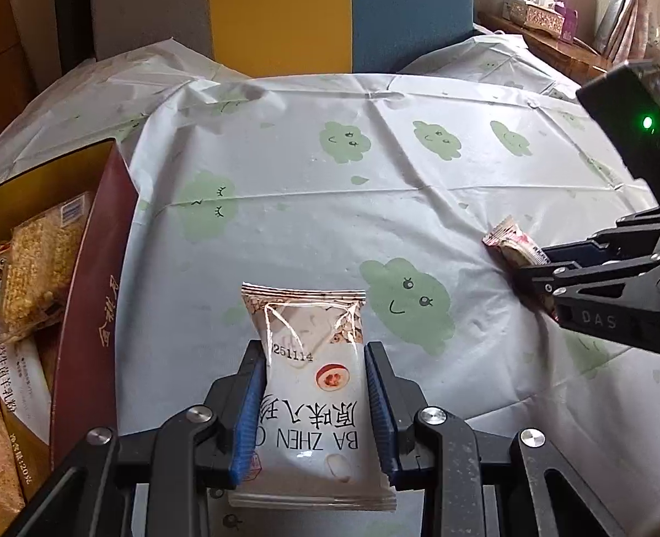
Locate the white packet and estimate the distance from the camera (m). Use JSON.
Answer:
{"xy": [311, 389], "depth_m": 0.103}

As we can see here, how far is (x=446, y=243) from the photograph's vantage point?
213 millimetres

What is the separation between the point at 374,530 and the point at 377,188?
215 mm

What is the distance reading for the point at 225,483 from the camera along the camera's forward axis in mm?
62

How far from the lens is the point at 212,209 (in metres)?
0.220

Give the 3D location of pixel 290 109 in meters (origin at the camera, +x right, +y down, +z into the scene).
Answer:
(-0.039, -0.159, 0.313)

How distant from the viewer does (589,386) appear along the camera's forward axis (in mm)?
147

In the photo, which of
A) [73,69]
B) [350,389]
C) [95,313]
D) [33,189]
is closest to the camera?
[350,389]

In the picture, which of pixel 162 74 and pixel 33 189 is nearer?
pixel 33 189

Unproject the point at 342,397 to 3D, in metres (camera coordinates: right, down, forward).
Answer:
(0.004, 0.041, 0.103)

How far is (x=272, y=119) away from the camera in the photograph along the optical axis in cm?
30.0

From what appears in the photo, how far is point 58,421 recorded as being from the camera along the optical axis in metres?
0.082

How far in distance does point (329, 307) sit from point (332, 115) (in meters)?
0.248

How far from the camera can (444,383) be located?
15.3 cm

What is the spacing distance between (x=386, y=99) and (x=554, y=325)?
0.288 m

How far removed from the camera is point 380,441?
83 millimetres

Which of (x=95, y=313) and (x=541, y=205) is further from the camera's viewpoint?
(x=541, y=205)

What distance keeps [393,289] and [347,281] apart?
0.026 meters
